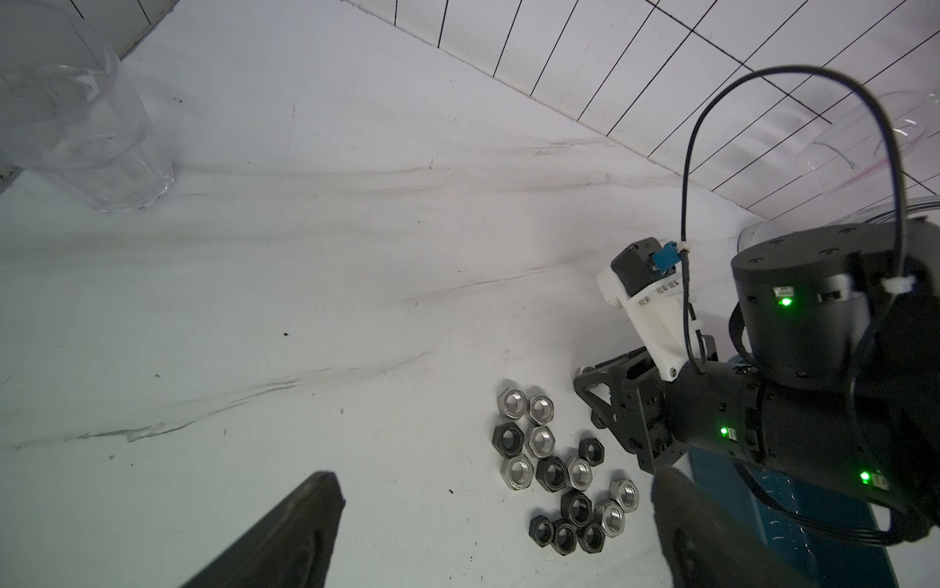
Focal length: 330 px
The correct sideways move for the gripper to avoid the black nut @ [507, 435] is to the left.
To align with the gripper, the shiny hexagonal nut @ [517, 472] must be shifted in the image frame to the left.
